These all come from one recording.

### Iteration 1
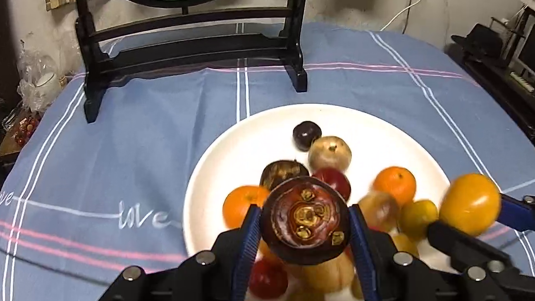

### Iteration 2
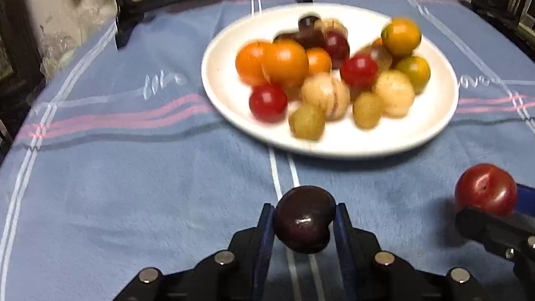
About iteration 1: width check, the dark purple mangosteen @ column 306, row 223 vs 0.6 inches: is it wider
yes
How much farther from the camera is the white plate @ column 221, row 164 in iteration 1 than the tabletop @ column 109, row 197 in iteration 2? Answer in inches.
3.0 inches
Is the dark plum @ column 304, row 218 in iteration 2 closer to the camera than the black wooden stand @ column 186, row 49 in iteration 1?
yes
